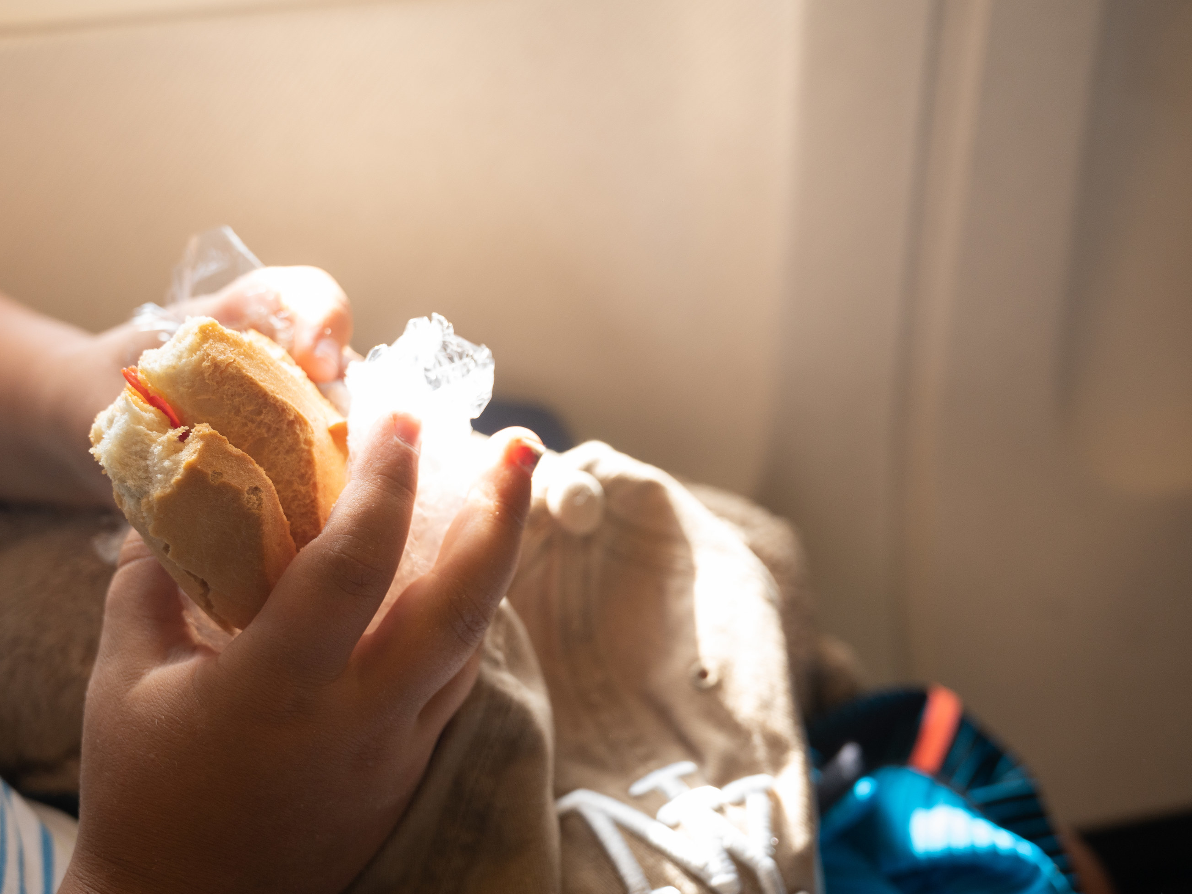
[request] The sandwich seen at (221, 461) and the point at (309, 747): distance?
[reply] around 7.3 cm
[request] Less than 15 cm between the lens and the sandwich seen at (221, 461)?
[reply] no
[request] What's the z-distance of the point at (309, 747) from the camera?
[reply] around 25.7 cm
[request] Estimate depth: the point at (195, 400).
[reply] around 24.5 cm
[request] Tell me the distance from the viewpoint to the point at (230, 734).
[reply] around 25.5 cm
[request] So how far away from us is the point at (447, 632) in this picture?
[reply] around 26.6 cm
